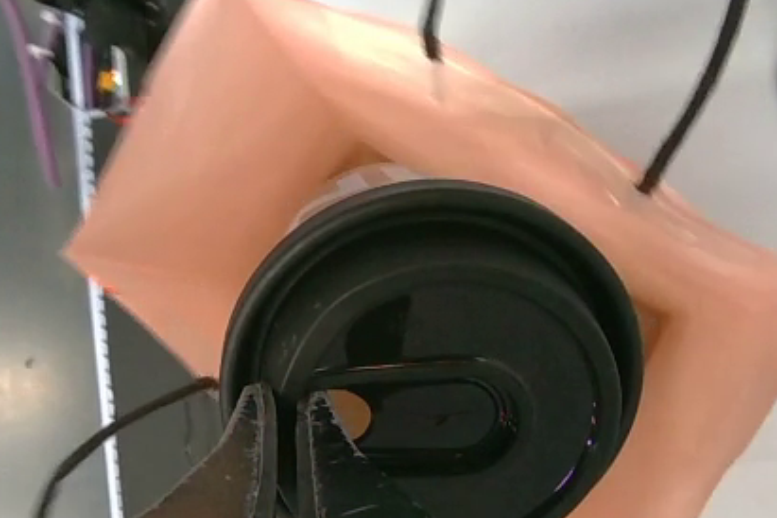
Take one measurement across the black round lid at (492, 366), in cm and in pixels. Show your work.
True size ≈ 8.3 cm
Opposite edges: (273, 251), (625, 436)
Size in the image = √((625 - 273)² + (436 - 251)²) = 398 px
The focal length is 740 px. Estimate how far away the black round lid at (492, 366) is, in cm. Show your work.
Depth = focal length · true size / size in the image = 740 · 8.3 / 398 = 15.4 cm
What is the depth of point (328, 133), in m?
0.407
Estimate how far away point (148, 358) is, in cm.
53.4
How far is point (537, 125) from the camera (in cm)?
24.6
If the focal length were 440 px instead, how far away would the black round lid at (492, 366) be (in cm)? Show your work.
Depth = focal length · true size / size in the image = 440 · 8.3 / 398 = 9.2 cm
